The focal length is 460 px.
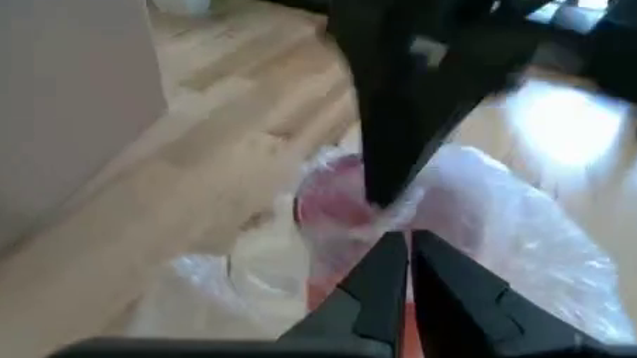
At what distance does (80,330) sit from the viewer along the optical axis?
0.925ft

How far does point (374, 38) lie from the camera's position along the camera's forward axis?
0.169 metres

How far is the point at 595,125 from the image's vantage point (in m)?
0.463

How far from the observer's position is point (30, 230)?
1.137ft

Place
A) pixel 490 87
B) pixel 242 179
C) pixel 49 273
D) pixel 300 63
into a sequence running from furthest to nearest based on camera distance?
1. pixel 300 63
2. pixel 242 179
3. pixel 49 273
4. pixel 490 87

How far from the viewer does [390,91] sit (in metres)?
0.176

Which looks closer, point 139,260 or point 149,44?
point 139,260

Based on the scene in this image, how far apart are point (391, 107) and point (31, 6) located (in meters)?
0.268

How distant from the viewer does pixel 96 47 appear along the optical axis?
1.215 ft

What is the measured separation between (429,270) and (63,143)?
35.5 centimetres

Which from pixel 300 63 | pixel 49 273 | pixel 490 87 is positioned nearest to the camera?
pixel 490 87

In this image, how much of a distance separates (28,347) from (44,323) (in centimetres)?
1.6

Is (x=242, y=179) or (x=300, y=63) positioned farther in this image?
(x=300, y=63)

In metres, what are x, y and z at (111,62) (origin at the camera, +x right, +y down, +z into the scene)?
(-0.171, -0.097, 0.390)

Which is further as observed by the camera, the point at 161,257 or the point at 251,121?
the point at 251,121

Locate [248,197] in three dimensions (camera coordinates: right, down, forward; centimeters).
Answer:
(-5.6, 1.5, 37.7)

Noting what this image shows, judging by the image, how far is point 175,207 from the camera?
14.47 inches

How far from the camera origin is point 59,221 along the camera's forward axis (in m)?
0.355

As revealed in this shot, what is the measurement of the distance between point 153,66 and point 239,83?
11.0 centimetres

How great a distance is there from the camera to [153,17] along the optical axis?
68.3cm

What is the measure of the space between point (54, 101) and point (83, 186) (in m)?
0.076

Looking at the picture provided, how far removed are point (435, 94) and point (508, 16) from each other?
0.036m

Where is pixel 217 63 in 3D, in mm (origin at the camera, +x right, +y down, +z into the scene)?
(-123, -142, 569)
